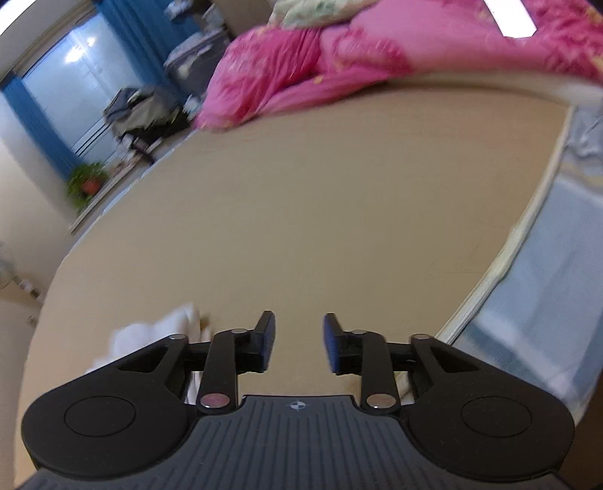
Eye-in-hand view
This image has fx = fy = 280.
**Question:** As seen in the photo, which lies farther from the camera: the surface at (x=217, y=314) or the surface at (x=106, y=316)?
**Answer:** surface at (x=106, y=316)

**Question:** Going by depth from the camera, is the surface at (x=461, y=114) the nearer one relative to the surface at (x=148, y=265)? Answer yes or no.
**Answer:** yes

**Question:** How do the surface at (x=210, y=151) and the surface at (x=487, y=326) compare, which is closer to the camera?
**Answer:** surface at (x=487, y=326)

**Question:** From this vantage point, how far off is the surface at (x=246, y=366) (millimeters)? A rough figure will do. Just the number.
**Answer:** 95

